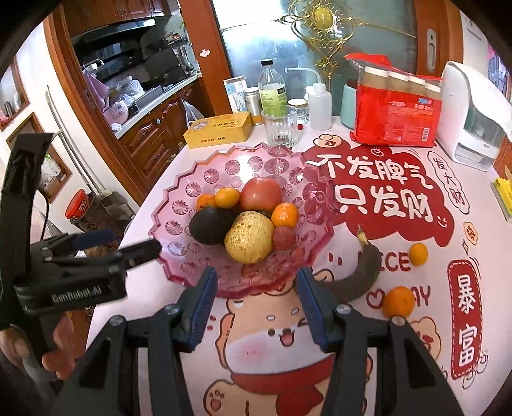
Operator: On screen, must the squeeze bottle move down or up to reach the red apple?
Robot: Down
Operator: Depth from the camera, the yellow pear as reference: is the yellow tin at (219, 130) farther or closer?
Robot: Farther
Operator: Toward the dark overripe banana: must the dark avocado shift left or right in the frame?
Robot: Right
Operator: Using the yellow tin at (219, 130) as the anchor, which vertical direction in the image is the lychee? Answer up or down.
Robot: Down
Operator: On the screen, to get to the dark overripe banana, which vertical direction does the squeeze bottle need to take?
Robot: Down
